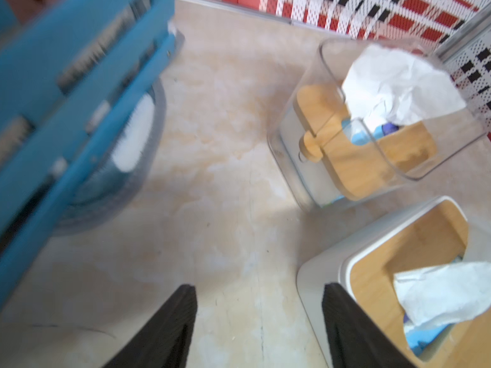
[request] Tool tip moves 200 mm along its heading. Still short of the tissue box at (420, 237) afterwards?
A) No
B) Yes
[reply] A) No
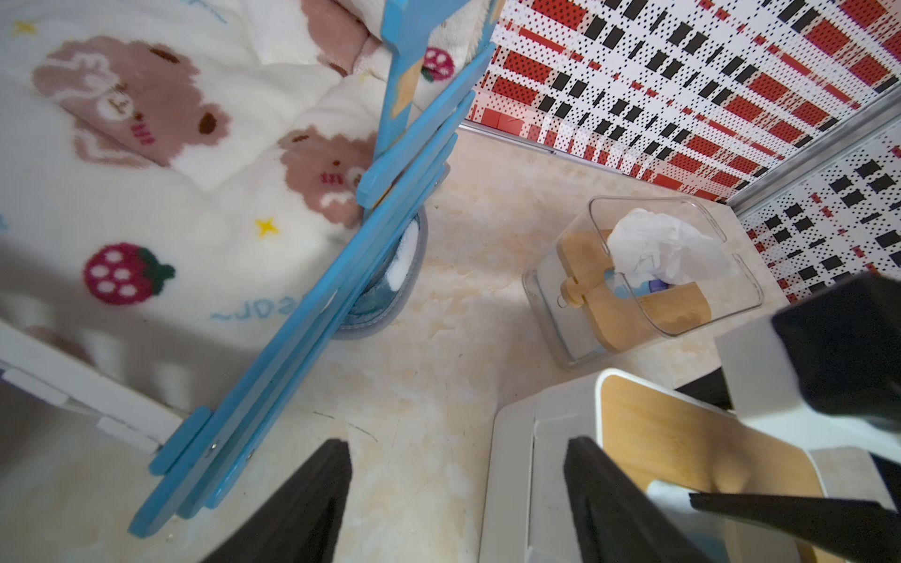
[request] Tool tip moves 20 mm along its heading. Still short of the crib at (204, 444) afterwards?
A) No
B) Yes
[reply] A) No
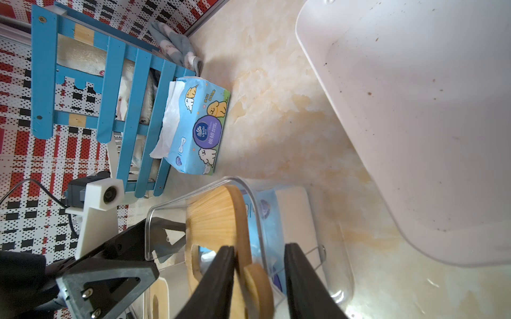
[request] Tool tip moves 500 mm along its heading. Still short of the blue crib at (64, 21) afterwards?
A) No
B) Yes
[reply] A) No
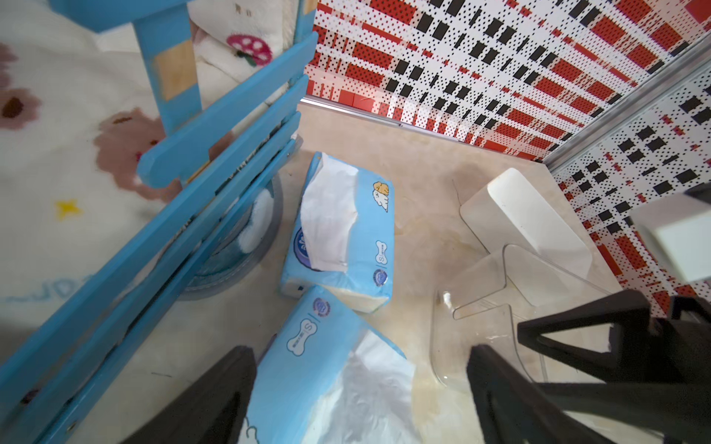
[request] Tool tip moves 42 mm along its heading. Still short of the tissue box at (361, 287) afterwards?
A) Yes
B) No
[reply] A) Yes
